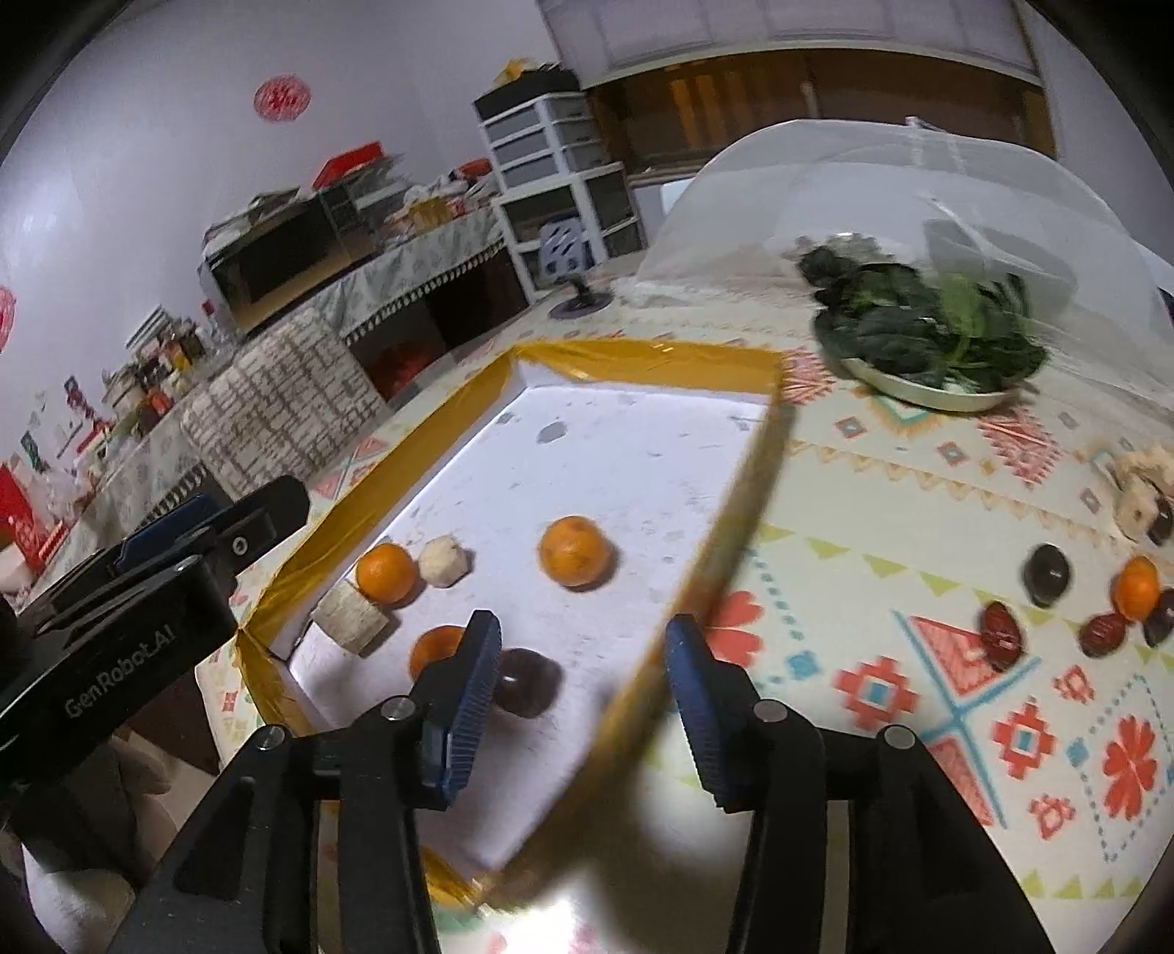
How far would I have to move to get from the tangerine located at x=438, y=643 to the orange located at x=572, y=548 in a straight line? Around 7.2 cm
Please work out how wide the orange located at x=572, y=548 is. Around 3.3 cm
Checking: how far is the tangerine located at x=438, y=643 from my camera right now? Around 17.7 cm
